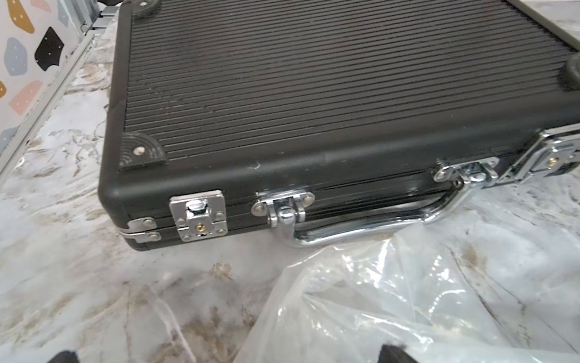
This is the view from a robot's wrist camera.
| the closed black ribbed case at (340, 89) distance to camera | 18.4 cm |
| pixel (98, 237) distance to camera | 18.2 cm |
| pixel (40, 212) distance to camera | 19.0 cm |
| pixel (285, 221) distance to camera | 16.0 cm |
